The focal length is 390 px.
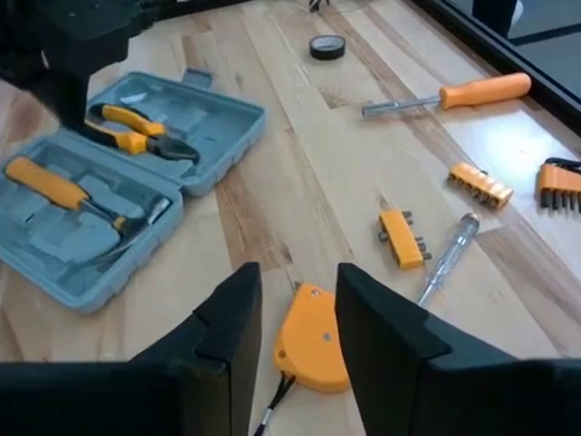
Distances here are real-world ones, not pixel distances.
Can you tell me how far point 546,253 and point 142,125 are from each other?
36.9 centimetres

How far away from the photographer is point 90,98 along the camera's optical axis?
0.437 meters

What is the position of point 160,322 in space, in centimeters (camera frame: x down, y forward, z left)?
(7.6, 28.1, 9.4)

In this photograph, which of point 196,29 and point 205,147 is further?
point 196,29

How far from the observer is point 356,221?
0.328 meters

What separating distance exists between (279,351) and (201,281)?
90mm

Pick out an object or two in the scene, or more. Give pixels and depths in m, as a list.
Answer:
- orange tape measure [312,339]: 0.246 m

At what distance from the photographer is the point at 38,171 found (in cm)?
35.5

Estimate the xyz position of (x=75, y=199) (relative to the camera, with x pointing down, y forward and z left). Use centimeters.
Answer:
(-1.6, 33.5, 18.9)

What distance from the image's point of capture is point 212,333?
66mm

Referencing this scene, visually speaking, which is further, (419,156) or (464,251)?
(419,156)

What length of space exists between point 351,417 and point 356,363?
171mm

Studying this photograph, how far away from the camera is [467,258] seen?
299 mm

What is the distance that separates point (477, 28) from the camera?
18.75 inches

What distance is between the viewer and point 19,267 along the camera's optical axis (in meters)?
0.293

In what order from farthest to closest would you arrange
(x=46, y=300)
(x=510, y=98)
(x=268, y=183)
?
(x=510, y=98) → (x=268, y=183) → (x=46, y=300)

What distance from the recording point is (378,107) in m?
0.409

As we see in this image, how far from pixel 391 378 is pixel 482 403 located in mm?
25
